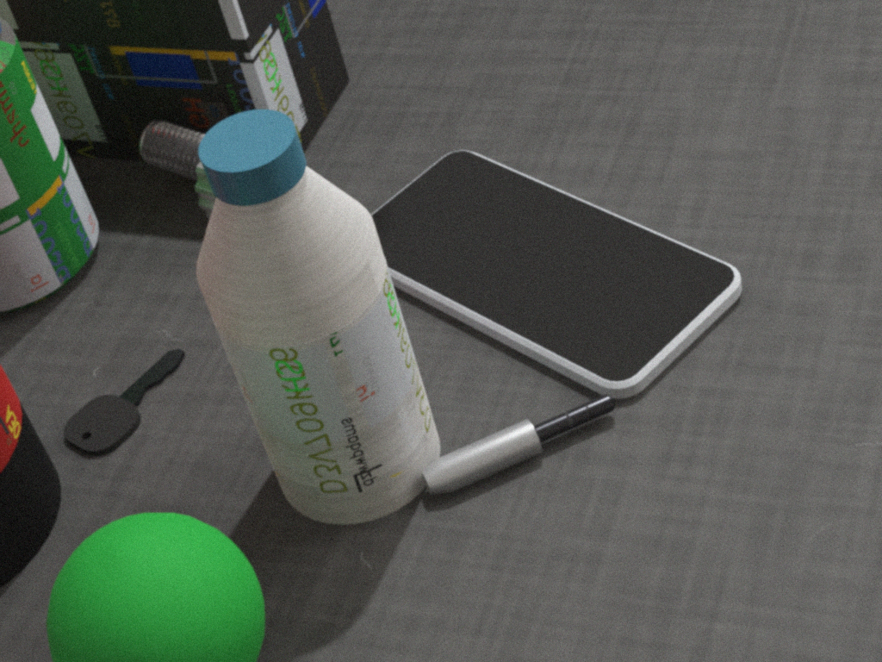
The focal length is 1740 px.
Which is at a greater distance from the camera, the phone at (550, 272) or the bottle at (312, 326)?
the phone
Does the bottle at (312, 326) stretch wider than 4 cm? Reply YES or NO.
YES
